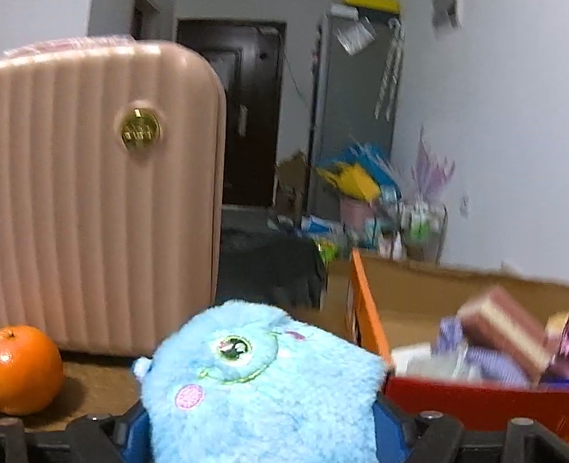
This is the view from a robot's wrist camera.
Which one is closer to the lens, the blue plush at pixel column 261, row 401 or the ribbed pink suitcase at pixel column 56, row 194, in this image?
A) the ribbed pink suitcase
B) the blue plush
B)
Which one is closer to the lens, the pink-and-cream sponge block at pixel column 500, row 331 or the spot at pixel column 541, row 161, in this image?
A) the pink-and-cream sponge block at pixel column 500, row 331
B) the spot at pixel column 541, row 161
A)
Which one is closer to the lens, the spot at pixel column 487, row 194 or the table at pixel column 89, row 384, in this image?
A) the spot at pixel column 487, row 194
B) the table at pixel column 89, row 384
B)
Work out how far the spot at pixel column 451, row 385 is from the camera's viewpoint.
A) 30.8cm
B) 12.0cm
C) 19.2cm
C)
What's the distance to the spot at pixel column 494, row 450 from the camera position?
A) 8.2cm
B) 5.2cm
A)
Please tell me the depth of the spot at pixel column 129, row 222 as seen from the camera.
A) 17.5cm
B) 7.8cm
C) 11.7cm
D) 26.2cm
D)
